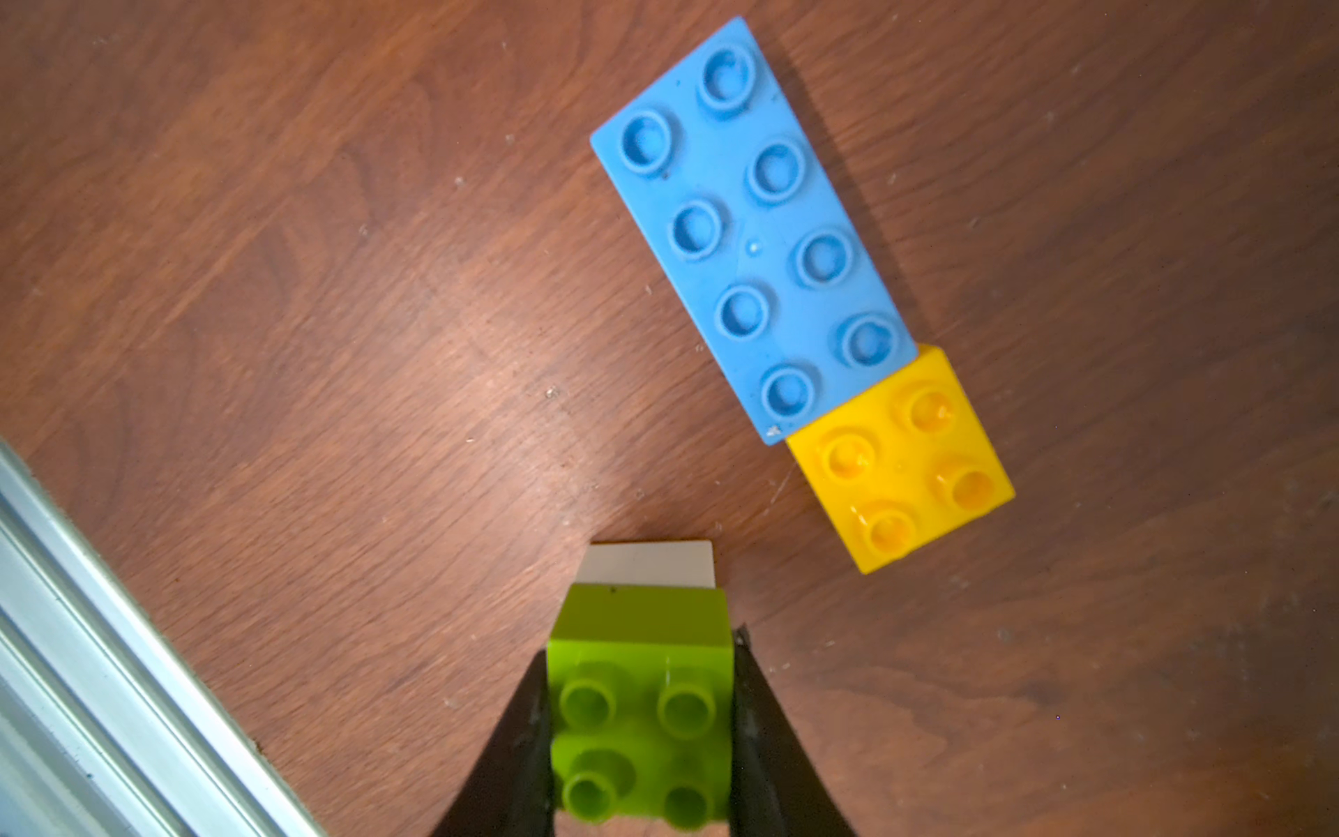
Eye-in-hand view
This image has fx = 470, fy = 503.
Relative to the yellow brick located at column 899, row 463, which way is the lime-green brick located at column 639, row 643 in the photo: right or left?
left
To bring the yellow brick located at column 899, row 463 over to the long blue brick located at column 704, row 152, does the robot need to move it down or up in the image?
up
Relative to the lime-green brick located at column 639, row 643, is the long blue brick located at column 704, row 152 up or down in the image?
up
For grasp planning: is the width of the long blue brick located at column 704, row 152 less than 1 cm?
No.
